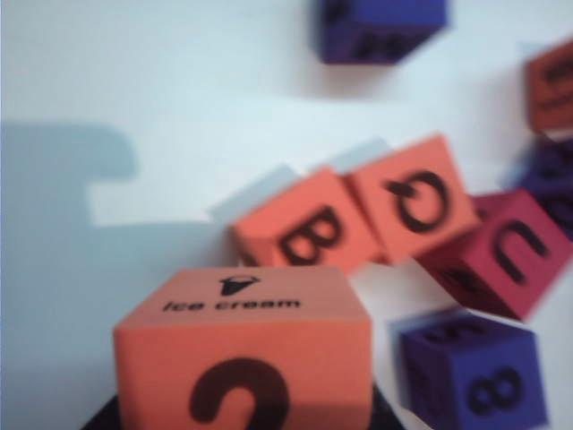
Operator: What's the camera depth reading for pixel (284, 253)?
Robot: 17.9 cm.
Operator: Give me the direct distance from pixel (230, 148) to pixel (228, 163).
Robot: 0.9 cm.
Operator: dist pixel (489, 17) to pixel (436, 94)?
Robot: 6.6 cm.
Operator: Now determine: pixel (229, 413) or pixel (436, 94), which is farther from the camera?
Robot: Pixel (436, 94).
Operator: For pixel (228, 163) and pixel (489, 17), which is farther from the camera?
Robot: Pixel (489, 17).
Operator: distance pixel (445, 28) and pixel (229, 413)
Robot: 20.1 cm.
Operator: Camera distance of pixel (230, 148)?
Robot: 22.5 cm.
